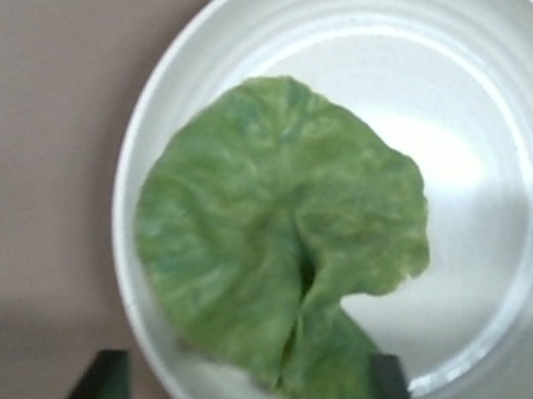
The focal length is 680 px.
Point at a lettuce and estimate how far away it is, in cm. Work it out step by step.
Pixel: (276, 231)
Edge pixels: (218, 362), (355, 114)
Apparent span = sqrt((355 - 218)^2 + (362 - 114)^2) = 283 px
Physical span: about 10.1 cm
Depth = focal length * physical span / apparent span = 680 * 10.1 / 283 = 24.3 cm
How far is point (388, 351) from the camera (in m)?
0.259
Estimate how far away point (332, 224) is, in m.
0.241
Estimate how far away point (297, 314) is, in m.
0.237
